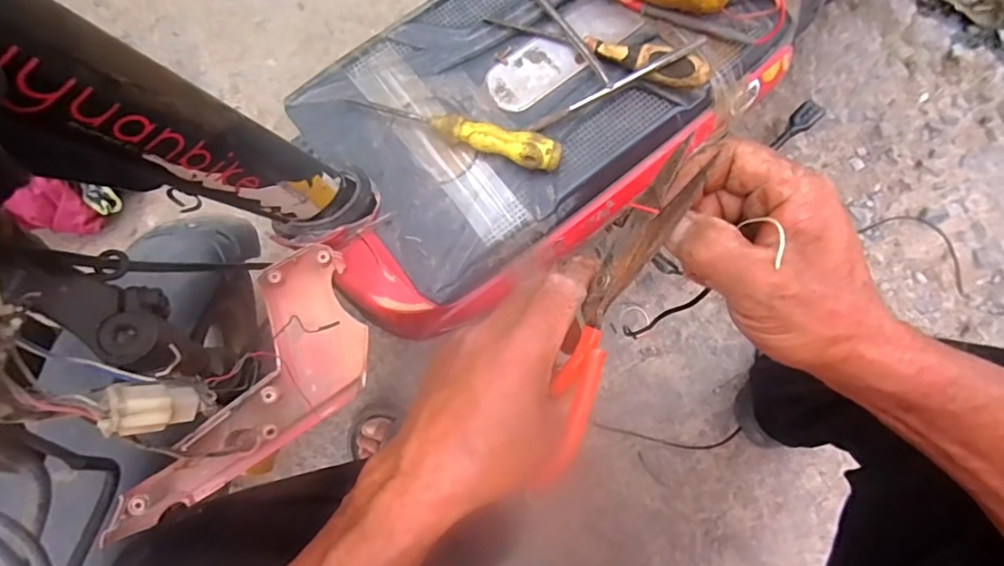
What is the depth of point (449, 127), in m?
0.46
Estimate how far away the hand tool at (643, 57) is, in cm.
48.8
